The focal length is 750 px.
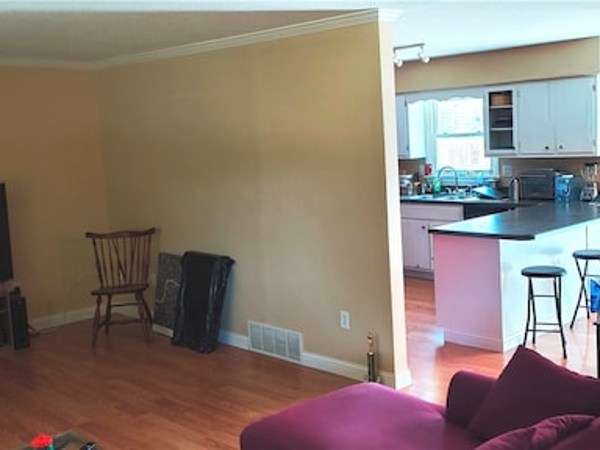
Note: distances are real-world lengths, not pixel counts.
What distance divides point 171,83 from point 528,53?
3055 millimetres

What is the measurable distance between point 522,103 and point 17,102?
169 inches

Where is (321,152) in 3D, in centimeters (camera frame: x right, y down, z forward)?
(13, -46, 471)

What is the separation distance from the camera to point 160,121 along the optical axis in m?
6.02

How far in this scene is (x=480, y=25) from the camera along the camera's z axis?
4.93m

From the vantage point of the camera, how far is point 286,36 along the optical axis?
477 centimetres

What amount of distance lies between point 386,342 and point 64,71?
380 cm

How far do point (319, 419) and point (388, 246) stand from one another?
164cm

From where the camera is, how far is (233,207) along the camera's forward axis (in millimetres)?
5455

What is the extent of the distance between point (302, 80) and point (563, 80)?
8.88 ft

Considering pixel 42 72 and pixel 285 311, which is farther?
pixel 42 72

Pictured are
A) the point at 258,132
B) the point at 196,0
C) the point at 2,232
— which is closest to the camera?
the point at 196,0

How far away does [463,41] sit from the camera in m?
5.86

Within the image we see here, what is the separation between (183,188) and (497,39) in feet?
9.01

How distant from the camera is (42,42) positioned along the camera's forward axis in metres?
5.16

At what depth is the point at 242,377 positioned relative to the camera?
4.90 m

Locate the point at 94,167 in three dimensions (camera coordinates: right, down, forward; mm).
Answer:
(-1807, -505, 6823)

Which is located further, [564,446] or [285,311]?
[285,311]

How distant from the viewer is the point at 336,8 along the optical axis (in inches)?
158

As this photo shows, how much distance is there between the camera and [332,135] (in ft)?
15.1

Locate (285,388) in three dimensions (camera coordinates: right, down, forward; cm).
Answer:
(-9, 101, 464)

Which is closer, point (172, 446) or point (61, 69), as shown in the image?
point (172, 446)

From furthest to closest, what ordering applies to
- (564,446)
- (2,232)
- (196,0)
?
(2,232) → (196,0) → (564,446)
